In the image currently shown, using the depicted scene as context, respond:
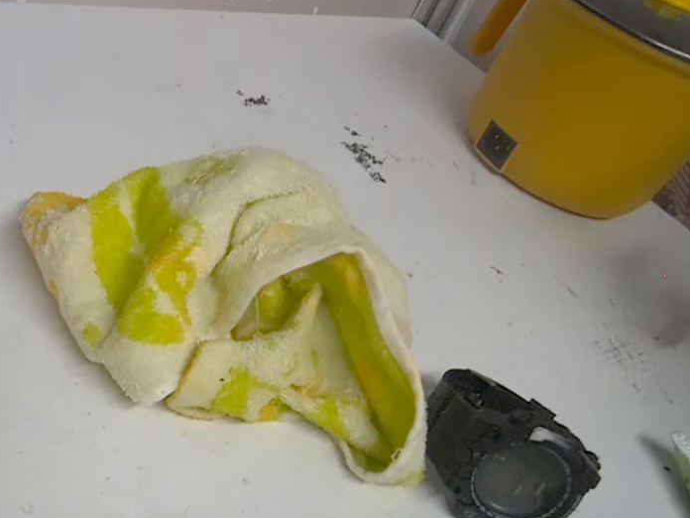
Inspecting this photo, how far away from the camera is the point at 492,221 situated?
0.552 metres

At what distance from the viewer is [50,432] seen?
24.4cm

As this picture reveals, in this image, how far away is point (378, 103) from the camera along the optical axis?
2.073 ft

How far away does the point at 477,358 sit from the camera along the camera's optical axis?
41.4 cm

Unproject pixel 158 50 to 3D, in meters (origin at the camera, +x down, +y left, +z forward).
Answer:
(-0.154, 0.150, 0.534)

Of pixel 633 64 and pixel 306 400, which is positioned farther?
pixel 633 64

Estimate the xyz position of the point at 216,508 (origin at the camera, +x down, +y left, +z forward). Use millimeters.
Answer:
(94, 50, 258)

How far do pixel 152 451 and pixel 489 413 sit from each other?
14.4 centimetres

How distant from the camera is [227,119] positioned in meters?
0.501

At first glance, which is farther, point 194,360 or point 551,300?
point 551,300

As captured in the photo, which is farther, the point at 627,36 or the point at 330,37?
the point at 330,37

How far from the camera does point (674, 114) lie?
0.565m

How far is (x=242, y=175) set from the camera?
31.3 centimetres

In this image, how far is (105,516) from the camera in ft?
0.753

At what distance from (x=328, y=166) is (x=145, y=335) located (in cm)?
26.9

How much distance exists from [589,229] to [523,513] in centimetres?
33.7

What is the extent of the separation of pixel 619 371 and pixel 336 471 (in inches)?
9.18

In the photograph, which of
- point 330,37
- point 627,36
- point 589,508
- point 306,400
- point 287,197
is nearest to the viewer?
point 306,400

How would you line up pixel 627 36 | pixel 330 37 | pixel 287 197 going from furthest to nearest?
1. pixel 330 37
2. pixel 627 36
3. pixel 287 197

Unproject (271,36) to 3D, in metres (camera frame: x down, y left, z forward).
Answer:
(-0.188, 0.074, 0.649)

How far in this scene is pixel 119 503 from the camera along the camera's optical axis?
23.6 centimetres

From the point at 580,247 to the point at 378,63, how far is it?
25.2 cm

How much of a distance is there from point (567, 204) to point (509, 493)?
0.339m
